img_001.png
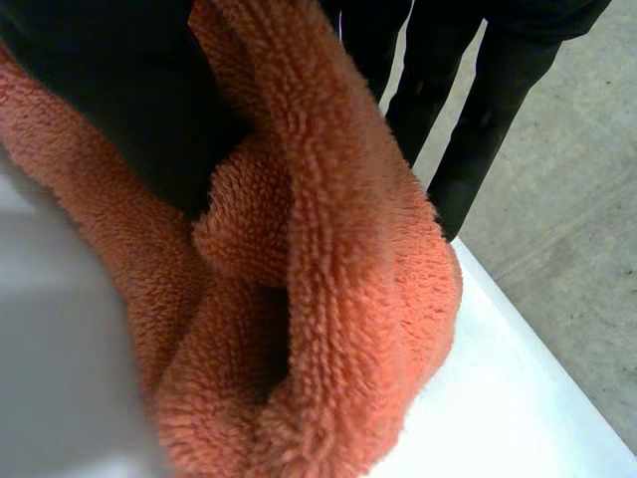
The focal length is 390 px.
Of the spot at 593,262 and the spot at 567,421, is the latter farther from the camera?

Nope.

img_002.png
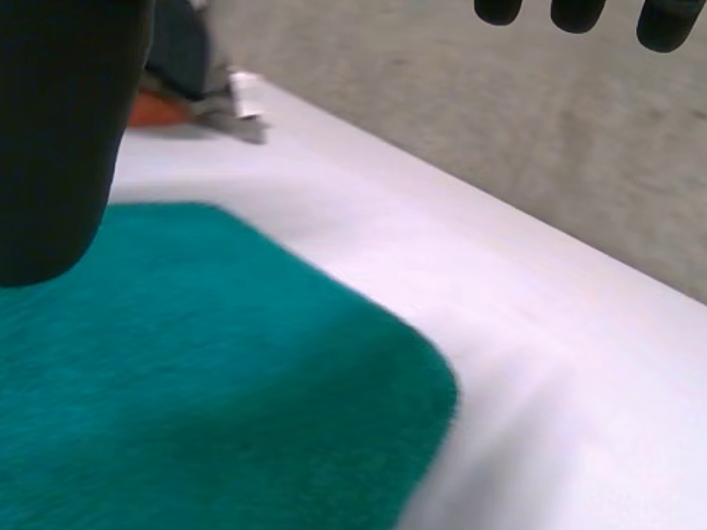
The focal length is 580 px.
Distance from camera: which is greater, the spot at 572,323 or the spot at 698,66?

The spot at 698,66.

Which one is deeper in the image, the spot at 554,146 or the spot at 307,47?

The spot at 307,47.

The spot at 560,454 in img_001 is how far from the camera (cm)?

28.2 cm.

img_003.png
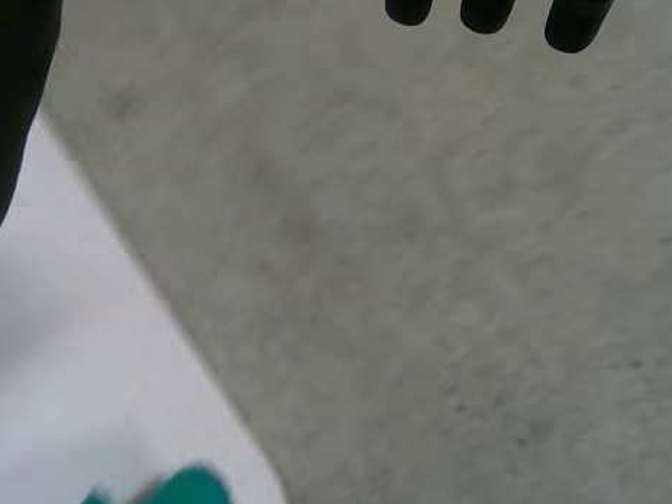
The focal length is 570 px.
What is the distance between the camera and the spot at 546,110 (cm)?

53.0 cm.

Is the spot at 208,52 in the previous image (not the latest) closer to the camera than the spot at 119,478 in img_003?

Nope.

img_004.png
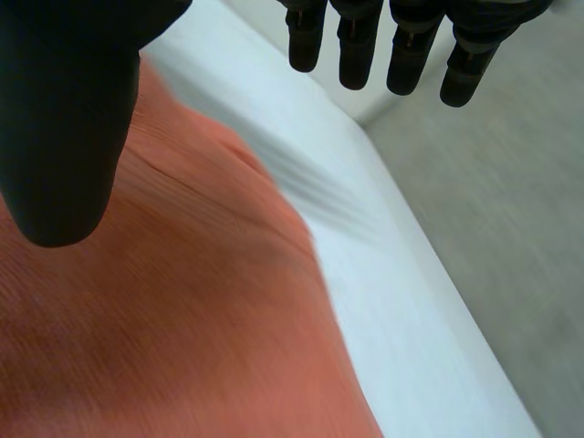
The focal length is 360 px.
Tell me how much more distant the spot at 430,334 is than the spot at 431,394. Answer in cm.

8.4 cm.

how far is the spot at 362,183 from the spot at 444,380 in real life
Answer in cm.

30.3 cm.

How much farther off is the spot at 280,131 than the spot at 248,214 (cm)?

15.4 cm.

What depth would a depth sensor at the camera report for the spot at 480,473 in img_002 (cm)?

25.0 cm.

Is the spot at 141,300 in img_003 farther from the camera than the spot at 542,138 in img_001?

Nope.

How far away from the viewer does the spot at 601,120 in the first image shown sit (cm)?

58.8 cm.

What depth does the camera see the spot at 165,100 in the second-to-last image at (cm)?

52.5 cm.

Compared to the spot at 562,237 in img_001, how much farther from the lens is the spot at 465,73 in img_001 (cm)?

12.2 cm.

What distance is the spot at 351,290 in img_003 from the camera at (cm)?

57.4 cm.

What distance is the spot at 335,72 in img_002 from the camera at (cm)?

77.5 cm.

